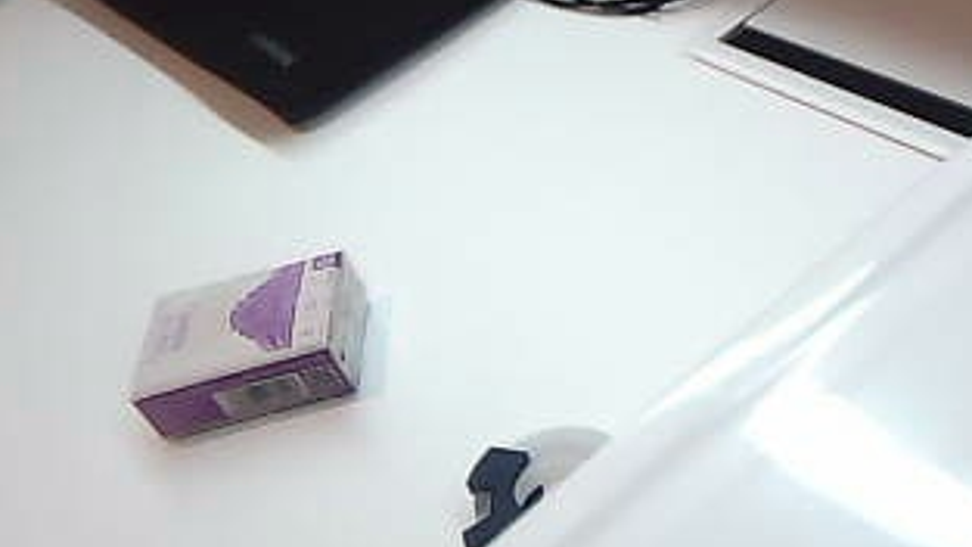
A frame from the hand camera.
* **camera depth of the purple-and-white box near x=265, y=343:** 0.50m
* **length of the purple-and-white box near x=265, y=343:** 0.08m
